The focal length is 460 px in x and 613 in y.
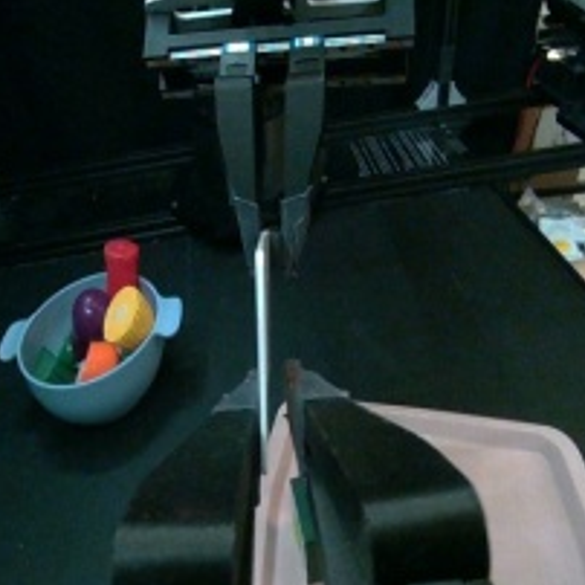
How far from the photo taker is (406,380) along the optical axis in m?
0.404

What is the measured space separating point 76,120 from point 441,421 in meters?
0.705

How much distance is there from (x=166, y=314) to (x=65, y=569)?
0.167 metres

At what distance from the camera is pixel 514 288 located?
1.555 ft

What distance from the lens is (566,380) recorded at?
0.391m

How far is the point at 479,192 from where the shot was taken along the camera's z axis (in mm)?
602

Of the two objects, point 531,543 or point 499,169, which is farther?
point 499,169

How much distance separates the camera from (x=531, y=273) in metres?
0.487

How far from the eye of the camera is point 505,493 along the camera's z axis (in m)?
0.324

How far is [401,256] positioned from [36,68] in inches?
24.71

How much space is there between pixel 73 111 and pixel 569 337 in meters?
0.758

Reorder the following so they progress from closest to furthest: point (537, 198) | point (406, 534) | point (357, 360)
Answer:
1. point (406, 534)
2. point (357, 360)
3. point (537, 198)

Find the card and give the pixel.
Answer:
(259, 320)

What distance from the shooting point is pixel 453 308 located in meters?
0.460

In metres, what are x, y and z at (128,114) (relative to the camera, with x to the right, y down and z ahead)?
(-0.282, -0.230, 0.775)

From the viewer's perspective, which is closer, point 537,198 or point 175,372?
point 175,372

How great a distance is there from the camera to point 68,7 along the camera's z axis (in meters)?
0.695

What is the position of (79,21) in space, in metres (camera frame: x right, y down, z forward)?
(-0.336, -0.320, 0.705)
